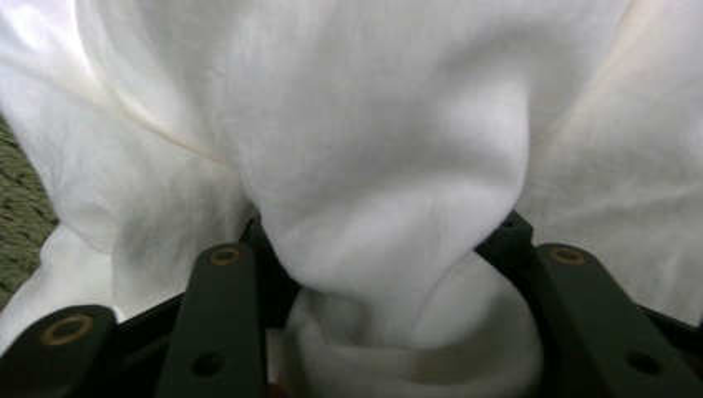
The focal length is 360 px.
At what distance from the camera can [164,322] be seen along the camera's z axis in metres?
0.068

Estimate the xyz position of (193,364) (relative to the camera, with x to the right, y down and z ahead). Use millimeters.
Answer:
(-22, 23, 51)

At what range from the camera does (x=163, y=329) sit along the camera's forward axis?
67 mm

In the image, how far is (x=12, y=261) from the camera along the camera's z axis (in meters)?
0.162

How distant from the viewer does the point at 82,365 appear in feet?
0.165

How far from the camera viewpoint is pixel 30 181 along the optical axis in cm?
16.1

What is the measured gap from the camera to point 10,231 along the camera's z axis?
0.161 m

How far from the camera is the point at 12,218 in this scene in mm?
161

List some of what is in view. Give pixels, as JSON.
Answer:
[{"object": "cloth", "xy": [390, 150]}]

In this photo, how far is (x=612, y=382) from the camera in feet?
0.159
